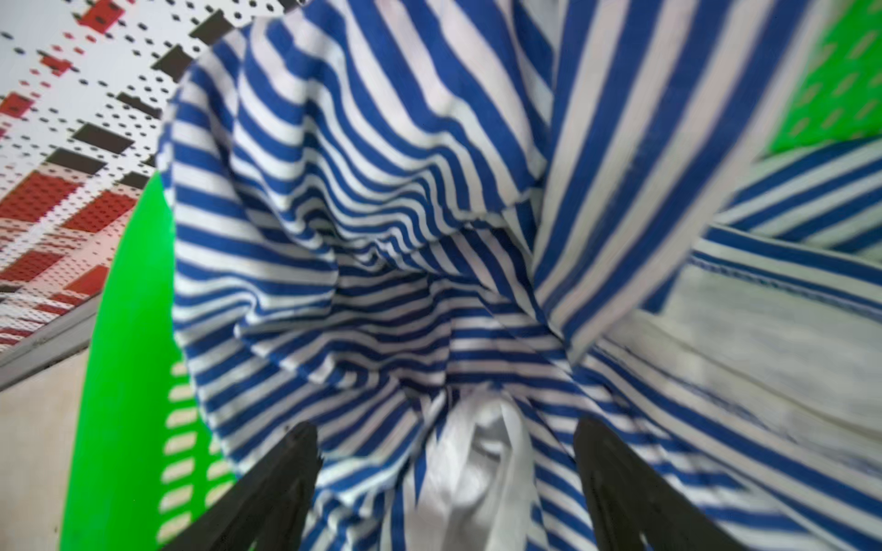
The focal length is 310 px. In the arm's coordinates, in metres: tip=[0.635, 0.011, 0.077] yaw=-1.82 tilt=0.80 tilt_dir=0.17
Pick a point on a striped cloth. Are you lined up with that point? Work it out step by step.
Striped cloth: at (445, 177)
Where the gripper would land if lowered vertically: (463, 430)
Gap right in the picture ≈ 0.013 m (measured parallel to the ground, though from here the point appears left of the landing spot)
Gap up in the picture ≈ 0.068 m
Picture right, in the arm's axes = (cos(yaw), sin(yaw)) = (cos(-1.82), sin(-1.82)) = (-0.247, -0.969)
Picture up, in the arm's axes = (-sin(yaw), cos(yaw)) = (0.969, -0.247)
Move = gap right · picture right + gap up · picture up = 0.013 · (-0.247, -0.969) + 0.068 · (0.969, -0.247) = (0.063, -0.029) m
Goal = tip + move = (0.635, 0.011) + (0.063, -0.029) = (0.698, -0.018) m
Length of the move = √(0.063² + (-0.029)²) = 0.069 m
Lined up (within 0.02 m)? 0.069 ≥ 0.02, so no
